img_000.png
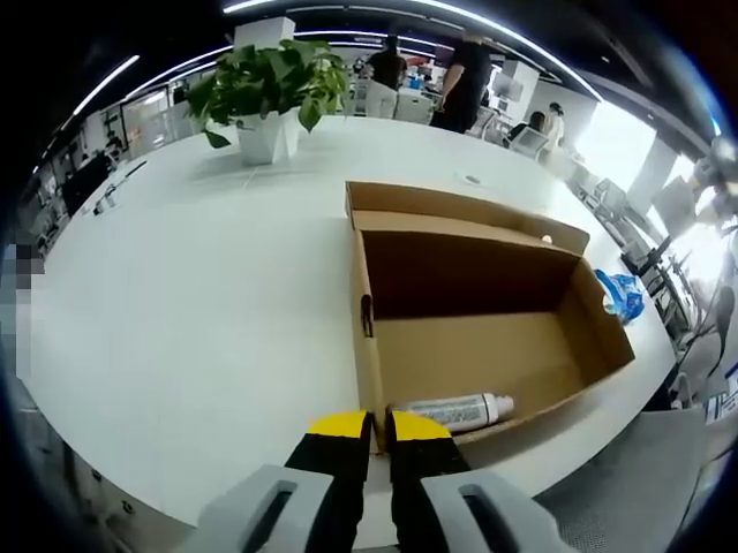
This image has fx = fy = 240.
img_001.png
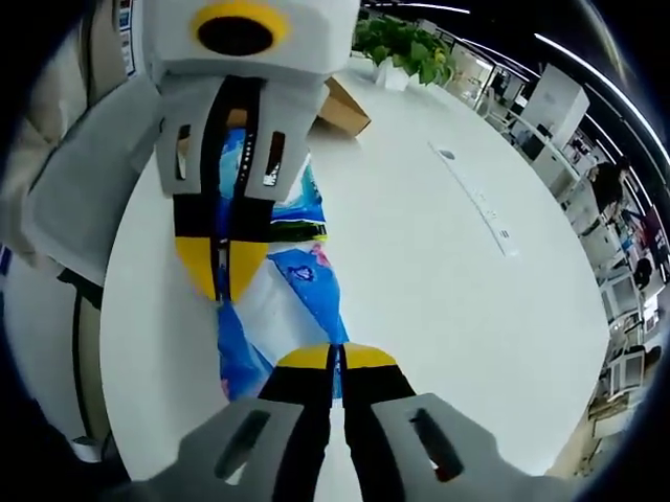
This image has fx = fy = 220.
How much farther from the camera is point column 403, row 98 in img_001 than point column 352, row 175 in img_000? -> 15.4 centimetres
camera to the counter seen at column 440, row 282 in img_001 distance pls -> 23.2 centimetres
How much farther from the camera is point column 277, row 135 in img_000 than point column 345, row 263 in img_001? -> 15.3 centimetres
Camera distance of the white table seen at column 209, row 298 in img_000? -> 22.7 centimetres
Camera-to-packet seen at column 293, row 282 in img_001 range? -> 14.8 centimetres
